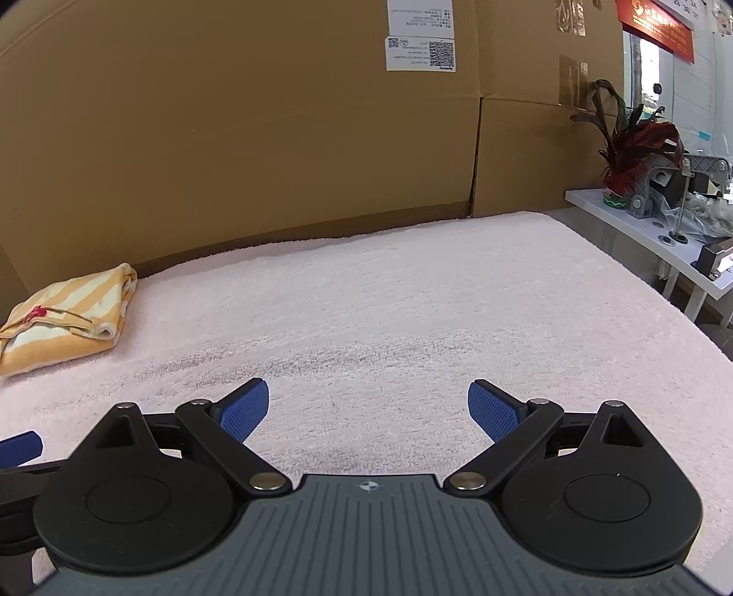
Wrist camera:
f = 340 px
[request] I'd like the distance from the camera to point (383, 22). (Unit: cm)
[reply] 26.2 centimetres
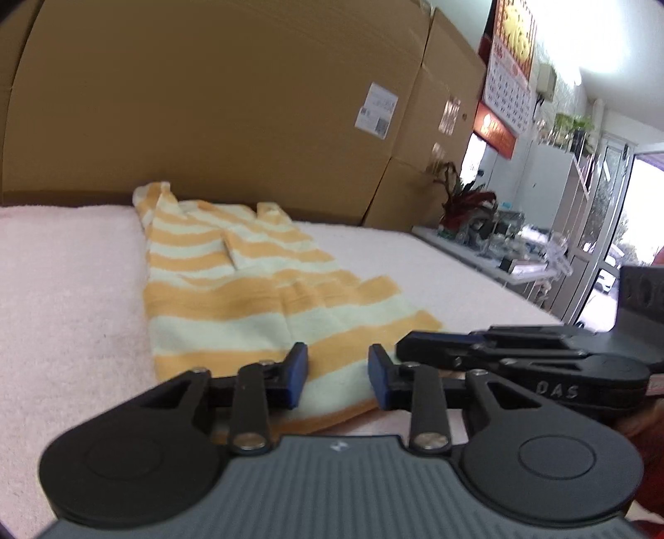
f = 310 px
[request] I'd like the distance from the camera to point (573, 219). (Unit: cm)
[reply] 130.8 centimetres
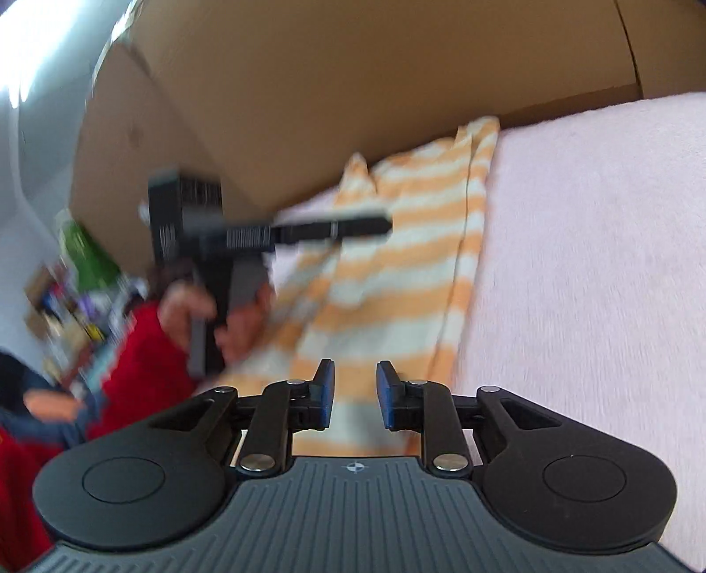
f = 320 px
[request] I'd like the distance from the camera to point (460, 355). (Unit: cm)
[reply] 16.7 centimetres
